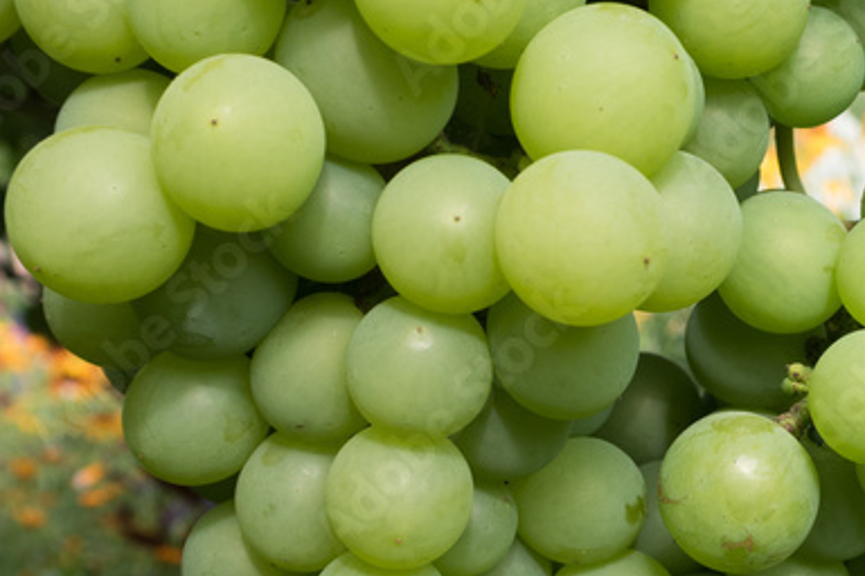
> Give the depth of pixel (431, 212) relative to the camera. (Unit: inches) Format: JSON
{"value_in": 6.5}
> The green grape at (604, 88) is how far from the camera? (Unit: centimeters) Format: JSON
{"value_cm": 16.2}
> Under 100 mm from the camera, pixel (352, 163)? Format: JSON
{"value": false}
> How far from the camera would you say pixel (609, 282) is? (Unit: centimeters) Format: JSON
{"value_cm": 15.7}
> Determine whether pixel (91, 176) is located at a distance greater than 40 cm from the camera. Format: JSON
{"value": false}
